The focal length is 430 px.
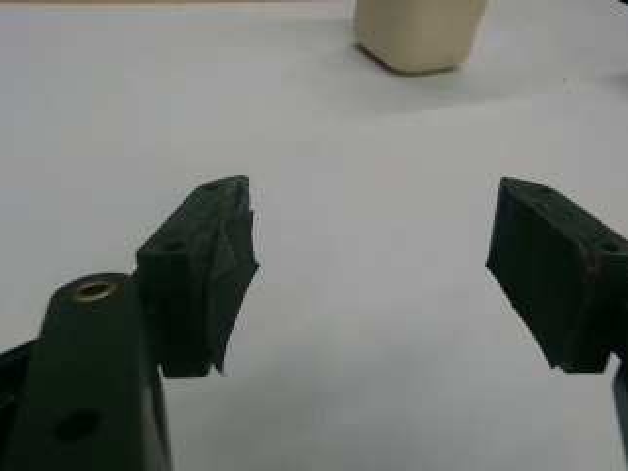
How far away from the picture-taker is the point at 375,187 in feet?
0.746

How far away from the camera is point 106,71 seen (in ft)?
0.954

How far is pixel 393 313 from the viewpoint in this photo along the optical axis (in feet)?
0.557

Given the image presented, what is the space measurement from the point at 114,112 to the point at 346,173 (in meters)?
0.140

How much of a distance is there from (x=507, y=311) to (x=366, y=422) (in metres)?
0.080

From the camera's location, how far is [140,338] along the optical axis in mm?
66

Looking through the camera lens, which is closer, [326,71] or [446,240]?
[446,240]

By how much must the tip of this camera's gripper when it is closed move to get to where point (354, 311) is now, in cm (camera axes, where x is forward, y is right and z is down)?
(6.2, 0.2, 3.5)

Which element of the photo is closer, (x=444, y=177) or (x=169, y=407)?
(x=169, y=407)

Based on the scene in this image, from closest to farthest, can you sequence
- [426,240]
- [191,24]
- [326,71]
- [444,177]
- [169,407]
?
[169,407]
[426,240]
[444,177]
[326,71]
[191,24]

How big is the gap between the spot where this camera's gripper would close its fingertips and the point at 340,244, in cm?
8.9

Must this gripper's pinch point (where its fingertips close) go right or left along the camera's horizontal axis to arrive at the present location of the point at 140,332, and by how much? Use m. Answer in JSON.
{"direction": "left", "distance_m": 0.040}

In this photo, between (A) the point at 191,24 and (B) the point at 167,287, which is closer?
(B) the point at 167,287

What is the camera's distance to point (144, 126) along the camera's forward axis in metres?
0.248

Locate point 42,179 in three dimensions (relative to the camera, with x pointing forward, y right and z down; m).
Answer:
(0.209, -0.126, -0.026)

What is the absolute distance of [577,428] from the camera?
0.460ft

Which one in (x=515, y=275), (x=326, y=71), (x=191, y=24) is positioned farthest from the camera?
(x=191, y=24)

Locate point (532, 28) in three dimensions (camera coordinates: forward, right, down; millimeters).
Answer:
(459, 247, -234)

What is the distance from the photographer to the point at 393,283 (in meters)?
0.181

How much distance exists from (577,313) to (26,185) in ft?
0.739

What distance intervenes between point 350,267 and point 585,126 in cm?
24.2

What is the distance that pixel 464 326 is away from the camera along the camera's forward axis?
16.8 cm

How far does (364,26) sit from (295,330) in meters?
0.269

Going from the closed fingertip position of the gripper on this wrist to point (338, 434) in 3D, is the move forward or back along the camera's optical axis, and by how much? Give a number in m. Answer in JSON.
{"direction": "forward", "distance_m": 0.028}

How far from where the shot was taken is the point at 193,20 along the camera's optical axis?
1.213 feet

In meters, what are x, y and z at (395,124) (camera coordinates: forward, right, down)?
(0.277, 0.054, -0.073)
